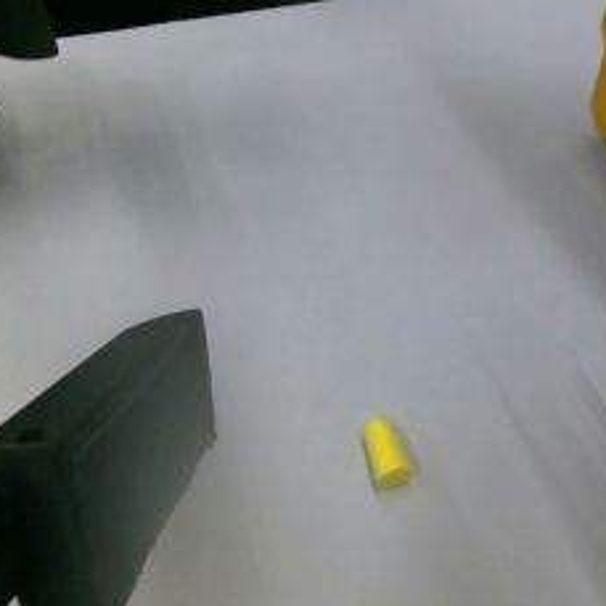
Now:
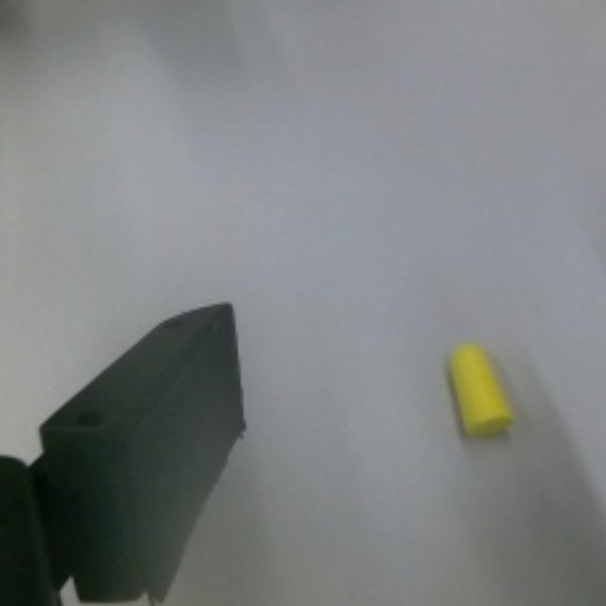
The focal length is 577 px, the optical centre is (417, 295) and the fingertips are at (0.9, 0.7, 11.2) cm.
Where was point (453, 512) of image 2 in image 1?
[369, 545]
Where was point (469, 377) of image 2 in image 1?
[378, 441]
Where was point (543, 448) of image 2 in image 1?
[437, 494]
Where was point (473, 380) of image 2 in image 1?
[381, 443]
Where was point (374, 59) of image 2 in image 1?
[302, 205]
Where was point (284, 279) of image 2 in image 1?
[233, 371]
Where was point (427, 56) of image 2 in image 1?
[343, 202]
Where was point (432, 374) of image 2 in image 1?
[350, 441]
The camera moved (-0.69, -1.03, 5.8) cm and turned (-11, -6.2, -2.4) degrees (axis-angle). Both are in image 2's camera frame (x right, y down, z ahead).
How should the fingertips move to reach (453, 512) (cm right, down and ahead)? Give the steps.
Match in image 1: (369, 545)
Lens distortion: small
With the camera's turn undone = (369, 545) rotated by (11, 6.2, 2.4) degrees = (425, 421)
Parallax in y = 421 − 512 = -91 px
Pixels from centre = 421 − 295 = 126 px
Depth = (focal length × move down − pixels from centre × move ahead) / parallax = (577 × (-1.03) − 126 × 5.8) / (-91) = (-594.31 − 730.8) / (-91) = -1325.11 / (-91) = 14.6 cm
Right of the camera = (x − centre x) × depth / focal length = (453 − 417) × 14.6 / 577 = 0.9 cm
Down from the camera = (y − centre y) × depth / focal length = (512 − 295) × 14.6 / 577 = 5.5 cm
Offset = (right, down, depth) − fingertips = (0.9, 5.5, 14.6) − (0.9, 0.7, 11.2) = (0.0, 4.8, 3.4) cm
Between the fingers? no
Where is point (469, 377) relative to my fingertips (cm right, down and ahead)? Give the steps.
Match in image 1: (378, 441)
Lens distortion: small
With the camera's turn undone = (378, 441) rotated by (11, 6.2, 2.4) degrees = (437, 327)
Parallax in y = 327 − 377 = -50 px
Pixels from centre = 327 − 295 = 32 px
Depth = (focal length × move down − pixels from centre × move ahead) / parallax = (577 × (-1.03) − 32 × 5.8) / (-50) = (-594.31 − 185.6) / (-50) = -779.91 / (-50) = 15.6 cm
Right of the camera = (x − centre x) × depth / focal length = (469 − 417) × 15.6 / 577 = 1.4 cm
Down from the camera = (y − centre y) × depth / focal length = (377 − 295) × 15.6 / 577 = 2.2 cm
Offset = (right, down, depth) − fingertips = (1.4, 2.2, 15.6) − (0.9, 0.7, 11.2) = (0.5, 1.5, 4.4) cm
Between the fingers? no
